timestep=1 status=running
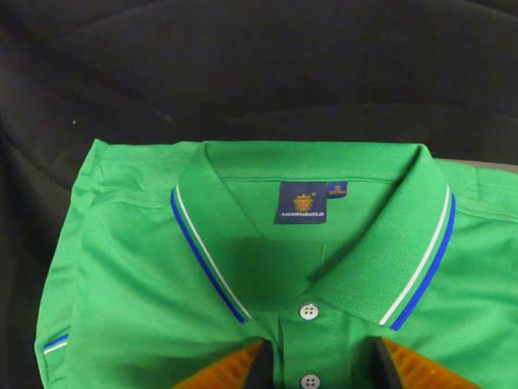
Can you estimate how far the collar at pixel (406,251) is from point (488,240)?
6.5 centimetres
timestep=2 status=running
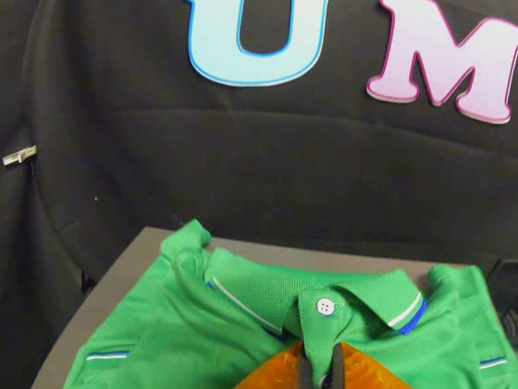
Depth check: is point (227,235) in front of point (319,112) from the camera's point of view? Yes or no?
no
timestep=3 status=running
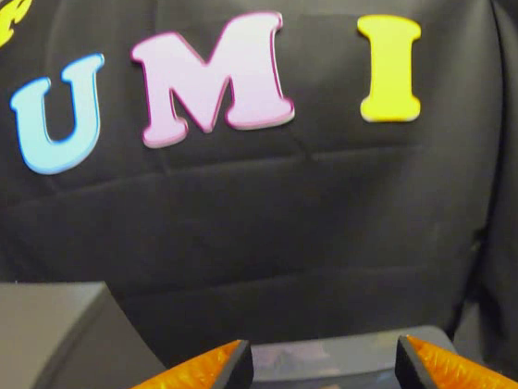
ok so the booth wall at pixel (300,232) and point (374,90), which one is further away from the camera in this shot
the booth wall at pixel (300,232)
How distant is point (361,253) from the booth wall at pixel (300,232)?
16.7 centimetres
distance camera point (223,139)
60.6 centimetres
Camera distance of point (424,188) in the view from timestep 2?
69.9 centimetres
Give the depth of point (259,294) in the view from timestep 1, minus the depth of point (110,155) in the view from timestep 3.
-44.8 centimetres
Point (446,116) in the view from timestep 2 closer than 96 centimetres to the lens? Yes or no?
yes
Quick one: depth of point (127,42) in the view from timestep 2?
55.7 centimetres
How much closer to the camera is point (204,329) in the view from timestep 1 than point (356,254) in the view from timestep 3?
51.9 centimetres
